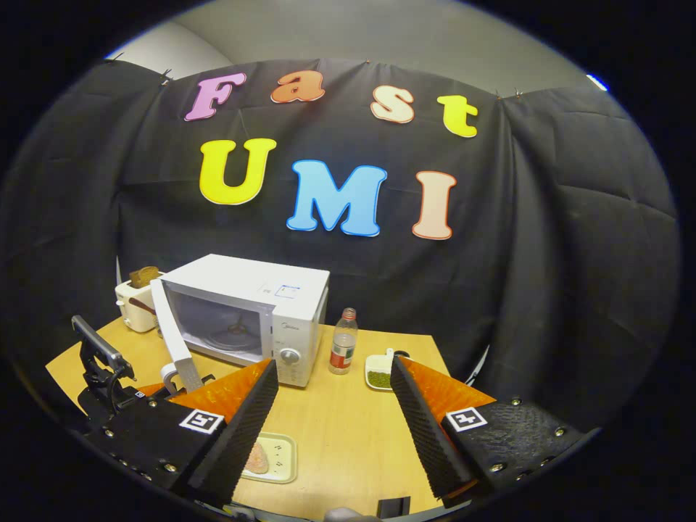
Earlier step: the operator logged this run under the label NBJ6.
### I'd like the distance from the camera to the spot at (164, 235).
30.7 in

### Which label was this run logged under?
The run was logged under the label NBJ6.

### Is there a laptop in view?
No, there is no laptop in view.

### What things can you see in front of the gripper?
There is a white microwave, a toaster, a plastic bottle with a red cap, a small white container with something green in it, and a tray.

### Estimate the distance between the camera and the microwave near (295, 290).
20.5 in

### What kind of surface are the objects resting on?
They are resting on a light wooden table.

### Estimate how far from the lens the table near (339, 428) is.
14.4 in

